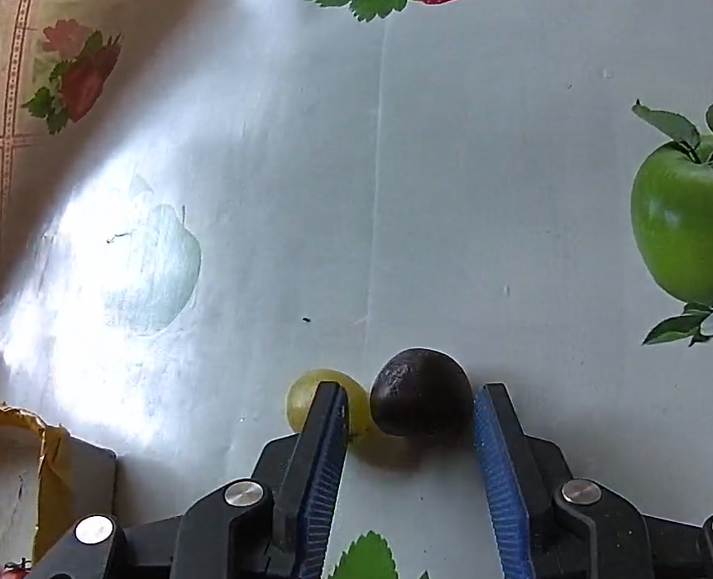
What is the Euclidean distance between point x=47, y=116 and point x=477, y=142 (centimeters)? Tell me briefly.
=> About 32.1 cm apart.
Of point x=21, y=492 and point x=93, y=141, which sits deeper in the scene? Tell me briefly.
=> Point x=93, y=141.
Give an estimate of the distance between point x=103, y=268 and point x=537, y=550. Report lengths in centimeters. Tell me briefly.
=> 24.3 cm or so.
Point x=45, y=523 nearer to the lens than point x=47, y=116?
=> yes
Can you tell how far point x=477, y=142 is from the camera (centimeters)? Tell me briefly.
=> Looks like 15.9 cm.
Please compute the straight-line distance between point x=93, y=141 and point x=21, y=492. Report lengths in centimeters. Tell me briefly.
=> Roughly 21.1 cm in a straight line.
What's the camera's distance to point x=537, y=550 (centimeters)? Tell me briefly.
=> 6.8 cm.
